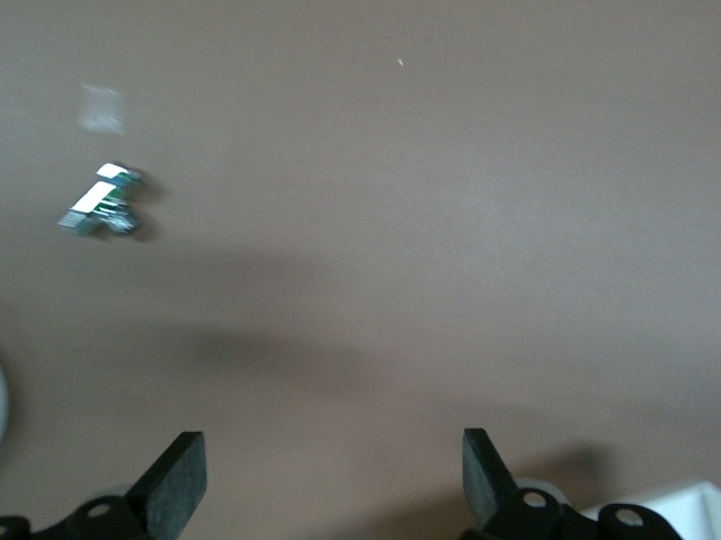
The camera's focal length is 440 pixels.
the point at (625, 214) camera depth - 34.5 cm
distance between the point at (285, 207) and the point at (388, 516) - 26.2 cm
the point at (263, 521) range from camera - 34.7 cm
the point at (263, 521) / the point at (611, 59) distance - 45.3 cm
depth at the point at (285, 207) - 32.5 cm
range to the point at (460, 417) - 35.1 cm
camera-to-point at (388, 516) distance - 35.5 cm
